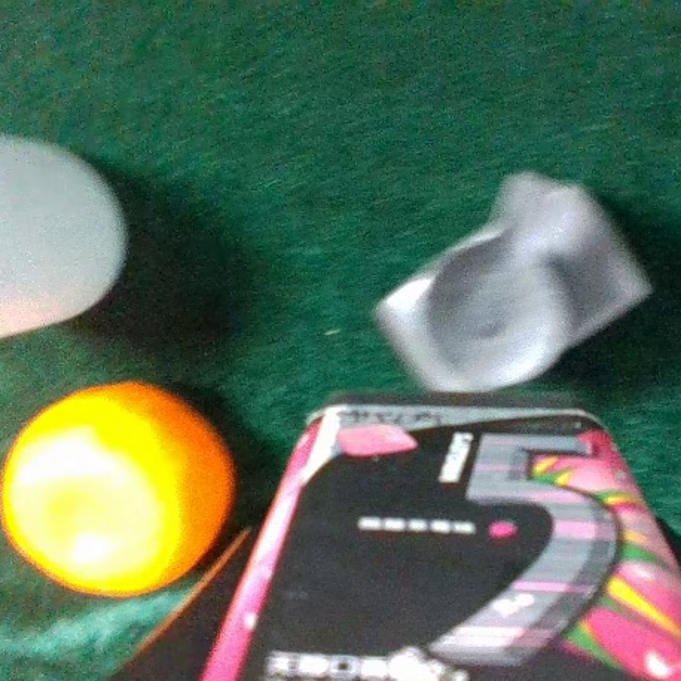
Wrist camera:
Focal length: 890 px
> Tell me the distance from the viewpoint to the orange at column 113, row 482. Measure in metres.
0.302
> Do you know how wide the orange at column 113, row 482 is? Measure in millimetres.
77
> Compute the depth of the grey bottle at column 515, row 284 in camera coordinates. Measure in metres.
0.231
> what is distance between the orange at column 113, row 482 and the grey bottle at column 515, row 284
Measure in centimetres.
15.7
